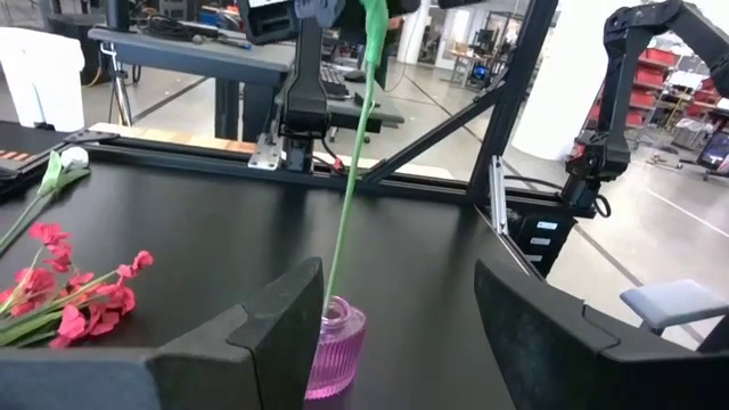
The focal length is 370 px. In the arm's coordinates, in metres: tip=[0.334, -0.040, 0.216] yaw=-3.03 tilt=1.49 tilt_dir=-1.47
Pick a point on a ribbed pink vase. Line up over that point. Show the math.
Ribbed pink vase: at (343, 320)
Where the gripper would land: below the image
Offset right in the image ≈ -0.003 m
Offset up in the image ≈ 0.131 m
Image right, in the arm's axes = (cos(yaw), sin(yaw)) = (cos(-3.03), sin(-3.03)) = (-0.994, -0.111)
Image up, in the arm's axes = (-sin(yaw), cos(yaw)) = (0.111, -0.994)
Move = offset right × image right + offset up × image up = -0.003 × (-0.994, -0.111) + 0.131 × (0.111, -0.994) = (0.018, -0.130) m
New position = tip + move = (0.334, -0.040) + (0.018, -0.130) = (0.352, -0.170) m
Length of the move = √(0.018² + (-0.130)²) = 0.131 m
Already lined up (within 0.02 m)? 0.131 ≥ 0.02, so no
